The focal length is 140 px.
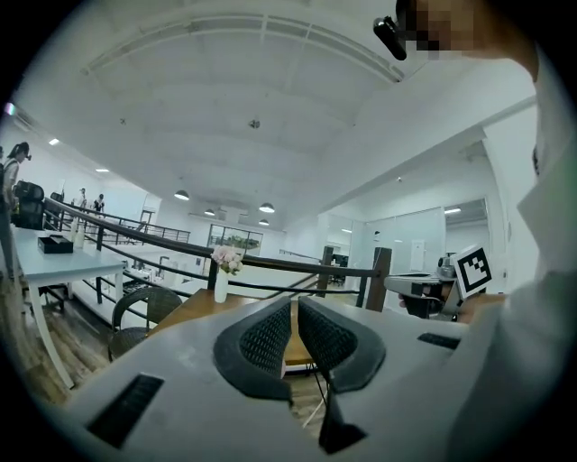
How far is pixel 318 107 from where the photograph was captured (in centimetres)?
190.8

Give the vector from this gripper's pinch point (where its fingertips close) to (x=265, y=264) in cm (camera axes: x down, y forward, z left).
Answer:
(20.4, 88.3, 19.7)

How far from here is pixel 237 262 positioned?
704mm

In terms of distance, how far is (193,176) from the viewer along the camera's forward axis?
13.766 ft

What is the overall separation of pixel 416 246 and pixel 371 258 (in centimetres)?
133.7

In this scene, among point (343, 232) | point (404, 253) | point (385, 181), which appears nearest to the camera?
point (385, 181)

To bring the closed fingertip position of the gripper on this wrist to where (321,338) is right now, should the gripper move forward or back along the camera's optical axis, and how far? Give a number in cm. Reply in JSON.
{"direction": "back", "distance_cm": 3.8}

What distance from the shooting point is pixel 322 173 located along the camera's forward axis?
3175 millimetres

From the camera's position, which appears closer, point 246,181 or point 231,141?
point 231,141

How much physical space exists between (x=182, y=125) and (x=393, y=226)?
18.960 feet

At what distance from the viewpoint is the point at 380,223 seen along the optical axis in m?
3.491

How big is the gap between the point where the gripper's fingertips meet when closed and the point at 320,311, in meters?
0.035

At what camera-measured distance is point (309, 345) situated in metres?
0.081

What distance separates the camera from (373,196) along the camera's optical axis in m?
3.419

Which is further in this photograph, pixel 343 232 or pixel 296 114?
pixel 343 232

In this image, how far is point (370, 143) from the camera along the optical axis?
1.620 meters

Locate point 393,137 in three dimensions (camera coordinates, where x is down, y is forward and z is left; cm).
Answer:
(-112.0, 123.1, -123.7)

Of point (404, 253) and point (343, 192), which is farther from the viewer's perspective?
point (404, 253)

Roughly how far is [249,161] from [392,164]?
3.583m

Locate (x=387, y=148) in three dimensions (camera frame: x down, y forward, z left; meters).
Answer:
(-1.023, 1.350, -1.200)

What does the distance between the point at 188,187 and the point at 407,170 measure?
21.065ft

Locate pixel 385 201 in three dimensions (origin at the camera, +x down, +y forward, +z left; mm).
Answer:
(-764, 3189, -2513)

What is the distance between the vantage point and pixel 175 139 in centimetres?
260.0

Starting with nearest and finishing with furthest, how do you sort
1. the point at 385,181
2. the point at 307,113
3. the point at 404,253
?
the point at 385,181
the point at 307,113
the point at 404,253

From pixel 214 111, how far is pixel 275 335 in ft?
11.526

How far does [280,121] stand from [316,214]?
238.5 centimetres

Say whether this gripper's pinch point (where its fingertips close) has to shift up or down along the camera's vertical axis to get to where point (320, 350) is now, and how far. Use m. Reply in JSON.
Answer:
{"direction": "down", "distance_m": 0.025}
